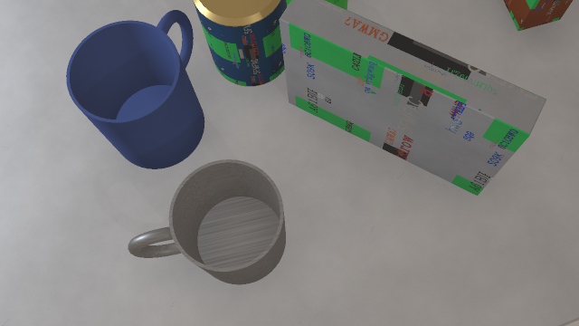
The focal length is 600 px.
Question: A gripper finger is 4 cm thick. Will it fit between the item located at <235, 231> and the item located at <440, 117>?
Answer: Yes.

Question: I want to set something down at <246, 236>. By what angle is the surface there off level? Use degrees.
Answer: 0 degrees.

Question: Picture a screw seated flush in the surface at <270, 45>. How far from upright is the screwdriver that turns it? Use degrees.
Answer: 90 degrees.

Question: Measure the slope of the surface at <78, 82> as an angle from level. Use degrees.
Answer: 90 degrees.

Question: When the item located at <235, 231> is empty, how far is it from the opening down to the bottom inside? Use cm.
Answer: 8 cm.

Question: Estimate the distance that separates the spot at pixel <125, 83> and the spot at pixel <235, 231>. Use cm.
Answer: 17 cm.

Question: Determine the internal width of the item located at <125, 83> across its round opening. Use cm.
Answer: 8 cm.

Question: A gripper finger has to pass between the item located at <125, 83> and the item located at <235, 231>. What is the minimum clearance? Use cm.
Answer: 5 cm.

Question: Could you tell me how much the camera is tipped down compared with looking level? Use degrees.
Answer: 70 degrees.

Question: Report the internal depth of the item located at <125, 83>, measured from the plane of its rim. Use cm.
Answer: 10 cm.

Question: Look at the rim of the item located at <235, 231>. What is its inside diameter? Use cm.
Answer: 8 cm.

